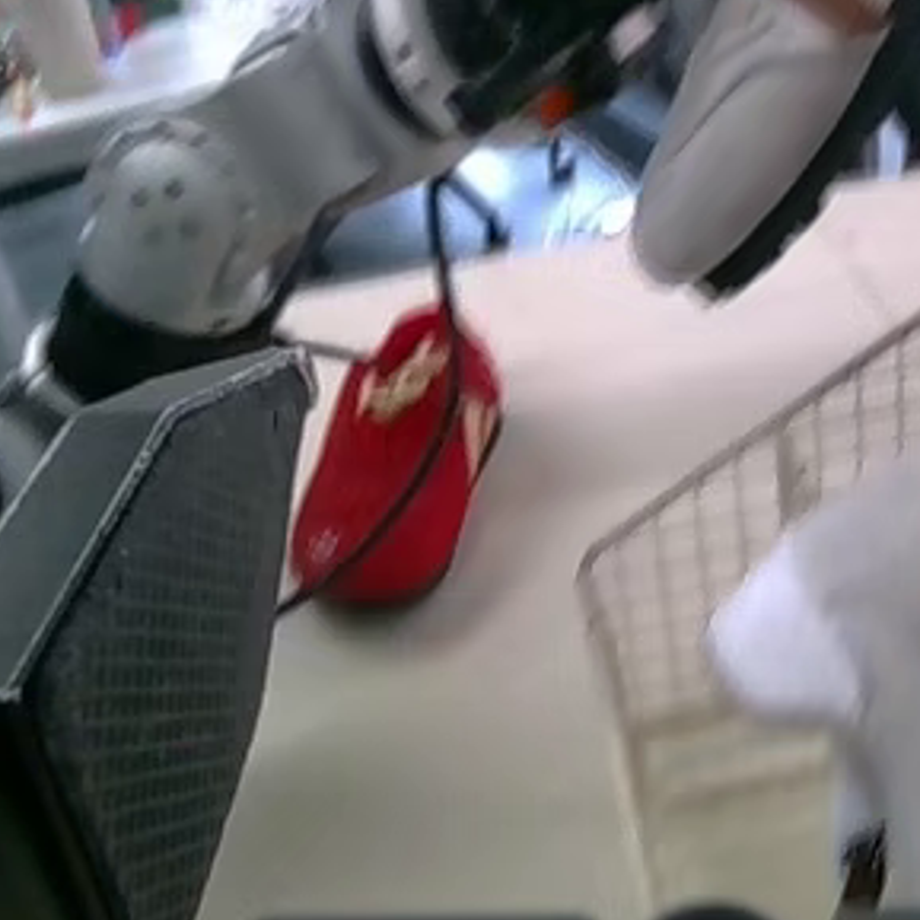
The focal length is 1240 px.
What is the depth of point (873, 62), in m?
0.250
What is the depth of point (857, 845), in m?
0.191
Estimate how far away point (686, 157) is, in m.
0.258
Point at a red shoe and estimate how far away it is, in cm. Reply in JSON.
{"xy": [377, 526], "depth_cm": 49.4}
